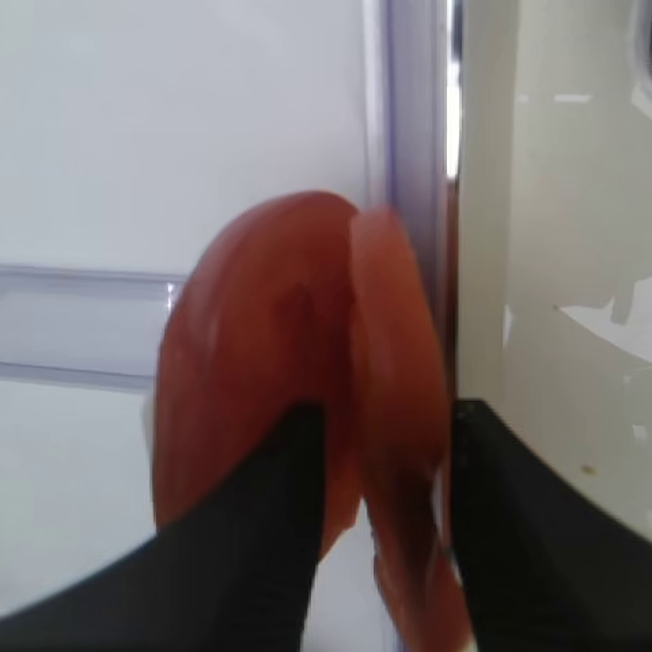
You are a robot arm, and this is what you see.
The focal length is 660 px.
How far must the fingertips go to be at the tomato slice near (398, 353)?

I'd put it at 2.8 centimeters.

